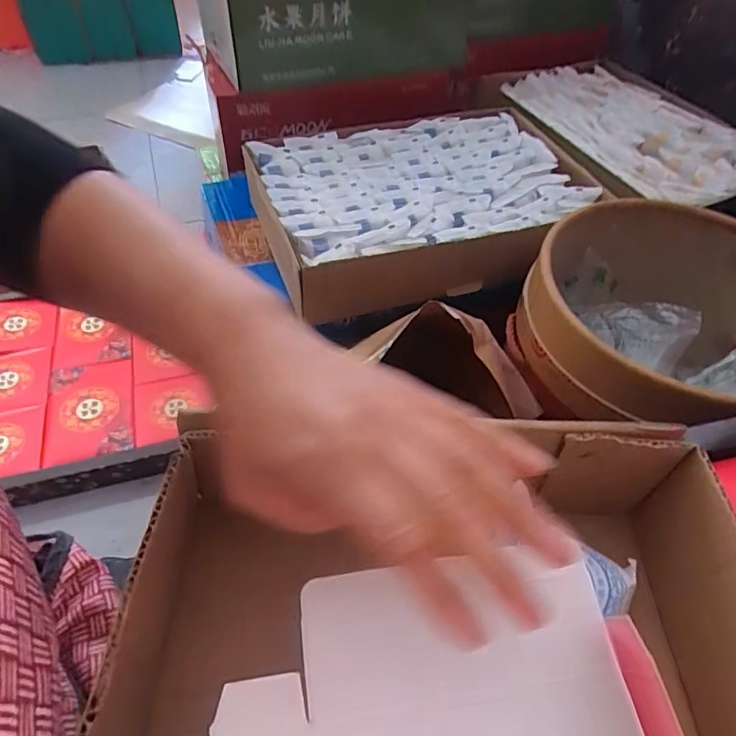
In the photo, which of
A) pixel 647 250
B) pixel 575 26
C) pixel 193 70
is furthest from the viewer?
pixel 193 70

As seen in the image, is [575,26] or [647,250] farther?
[575,26]

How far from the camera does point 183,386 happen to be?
0.844 meters

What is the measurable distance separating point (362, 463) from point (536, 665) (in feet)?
0.385

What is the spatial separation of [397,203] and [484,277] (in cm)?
15.6

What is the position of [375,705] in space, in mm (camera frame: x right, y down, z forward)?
(3, 138, 211)

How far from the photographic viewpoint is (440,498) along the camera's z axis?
0.575 ft

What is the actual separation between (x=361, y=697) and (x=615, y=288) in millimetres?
658

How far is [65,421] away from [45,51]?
2244 millimetres

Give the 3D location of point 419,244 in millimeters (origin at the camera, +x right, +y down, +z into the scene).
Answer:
(62, -149, 622)

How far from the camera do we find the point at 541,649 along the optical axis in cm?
21.2

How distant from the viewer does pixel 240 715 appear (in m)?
0.207

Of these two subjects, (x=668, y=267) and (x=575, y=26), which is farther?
(x=575, y=26)

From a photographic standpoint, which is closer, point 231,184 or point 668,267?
point 668,267

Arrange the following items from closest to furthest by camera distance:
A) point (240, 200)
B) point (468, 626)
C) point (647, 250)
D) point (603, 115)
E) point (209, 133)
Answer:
point (468, 626)
point (647, 250)
point (240, 200)
point (603, 115)
point (209, 133)

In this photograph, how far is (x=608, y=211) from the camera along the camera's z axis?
0.629m

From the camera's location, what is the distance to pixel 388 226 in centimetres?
65.2

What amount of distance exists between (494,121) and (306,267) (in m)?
0.476

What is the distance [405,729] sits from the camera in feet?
0.685

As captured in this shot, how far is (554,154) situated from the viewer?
0.793 metres

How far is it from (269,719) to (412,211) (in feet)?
1.987

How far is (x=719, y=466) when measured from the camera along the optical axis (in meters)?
0.334

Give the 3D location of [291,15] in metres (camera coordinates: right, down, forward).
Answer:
(-0.105, -0.489, 0.715)
